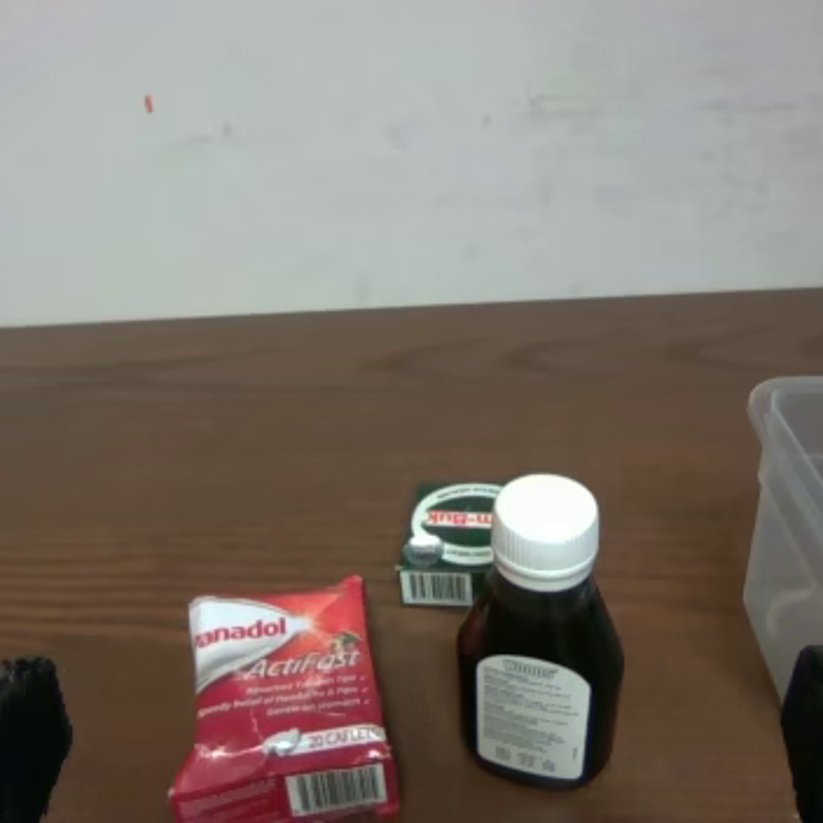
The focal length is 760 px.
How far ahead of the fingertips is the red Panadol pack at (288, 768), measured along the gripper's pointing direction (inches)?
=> 3.7 in
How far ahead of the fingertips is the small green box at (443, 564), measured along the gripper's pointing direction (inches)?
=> 7.6 in
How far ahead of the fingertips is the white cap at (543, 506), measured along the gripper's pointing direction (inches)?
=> 4.4 in
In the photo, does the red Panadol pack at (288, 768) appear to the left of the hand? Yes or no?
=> Yes
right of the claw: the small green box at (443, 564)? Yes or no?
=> Yes
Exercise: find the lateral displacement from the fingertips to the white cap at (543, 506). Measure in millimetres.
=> Right 39 mm
